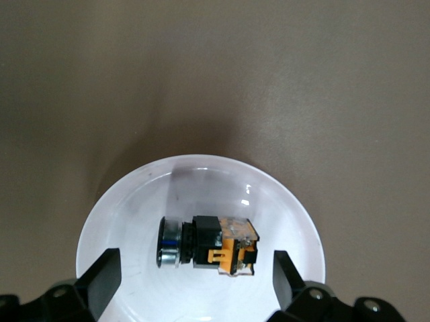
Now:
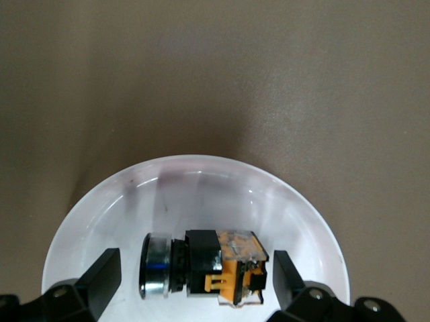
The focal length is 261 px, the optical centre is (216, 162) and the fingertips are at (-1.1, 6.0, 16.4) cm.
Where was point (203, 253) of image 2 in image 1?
[207, 233]
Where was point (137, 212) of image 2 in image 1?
[154, 200]
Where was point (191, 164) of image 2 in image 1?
[198, 162]
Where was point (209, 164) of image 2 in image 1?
[213, 162]
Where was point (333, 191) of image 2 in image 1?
[316, 188]
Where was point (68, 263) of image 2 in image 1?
[96, 241]
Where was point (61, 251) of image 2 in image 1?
[92, 231]
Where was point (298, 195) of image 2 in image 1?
[286, 191]
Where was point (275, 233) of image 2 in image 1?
[266, 220]
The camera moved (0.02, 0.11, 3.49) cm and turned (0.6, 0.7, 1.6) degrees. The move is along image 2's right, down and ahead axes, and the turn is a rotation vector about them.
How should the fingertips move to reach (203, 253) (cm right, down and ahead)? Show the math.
Same point in image 1: (207, 233)
Lens distortion: small
Corrected for the turn = (207, 233) rotated by (-0.6, -0.7, -1.6) degrees = (206, 236)
Parallax in y = 236 - 253 = -17 px
Pixels from centre = 236 - 162 = 74 px
Depth = (focal length × move down - pixels from centre × move ahead) / parallax = (261 × 0.11 - 74 × 3.49) / (-17) = (28.71 - 258.26) / (-17) = -229.55 / (-17) = 13.5 cm
Right of the camera = (x - centre x) × depth / focal length = (203 - 216) × 13.5 / 261 = -0.7 cm
Down from the camera = (y - centre y) × depth / focal length = (253 - 162) × 13.5 / 261 = 4.7 cm
From the fingertips = (right, down, depth) - fingertips = (-0.7, 4.7, 13.5) - (-1.1, 6.0, 16.4) = (0.4, -1.3, -2.9) cm
Is that point where the fingertips would close? maybe
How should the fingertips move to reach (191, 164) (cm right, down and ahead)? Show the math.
Same point in image 1: (198, 162)
Lens distortion: small
Corrected for the turn = (198, 162) rotated by (-0.6, -0.7, -1.6) degrees = (195, 165)
Parallax in x = 195 - 191 = 4 px, too small to triangulate
Estimated depth ≈ 15.0 cm
Right of the camera = (x - centre x) × depth / focal length = (191 - 216) × 15.0 / 261 = -1.4 cm
Down from the camera = (y - centre y) × depth / focal length = (164 - 162) × 15.0 / 261 = 0.1 cm
From the fingertips = (right, down, depth) - fingertips = (-1.4, 0.1, 15.0) - (-1.1, 6.0, 16.4) = (-0.3, -5.9, -1.4) cm
Is that point where the fingertips would close? no
